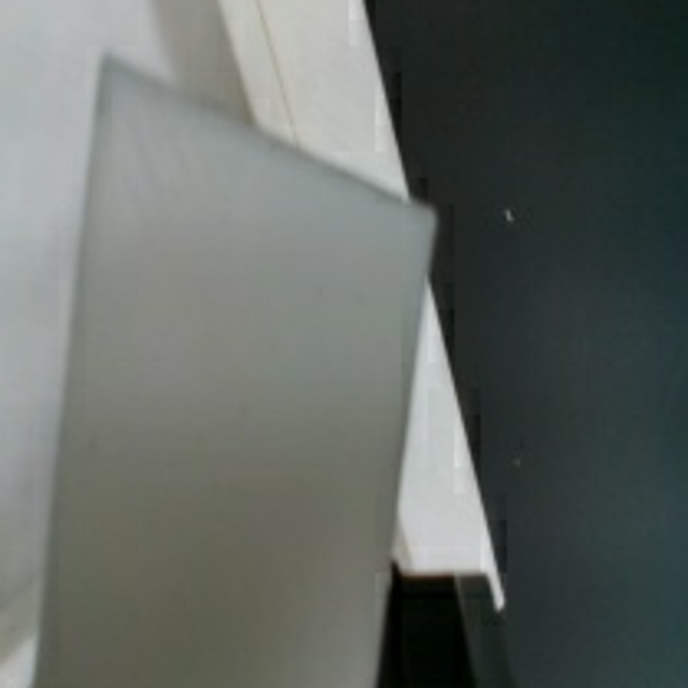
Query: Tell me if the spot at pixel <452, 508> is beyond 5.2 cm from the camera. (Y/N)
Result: Y
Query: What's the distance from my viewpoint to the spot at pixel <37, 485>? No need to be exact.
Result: 14 cm
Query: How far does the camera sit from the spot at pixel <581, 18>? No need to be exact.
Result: 15 cm
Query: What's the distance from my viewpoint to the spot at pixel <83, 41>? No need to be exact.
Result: 13 cm
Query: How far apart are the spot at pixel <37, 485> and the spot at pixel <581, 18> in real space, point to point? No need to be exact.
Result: 17 cm
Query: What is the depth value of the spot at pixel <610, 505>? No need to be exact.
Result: 18 cm
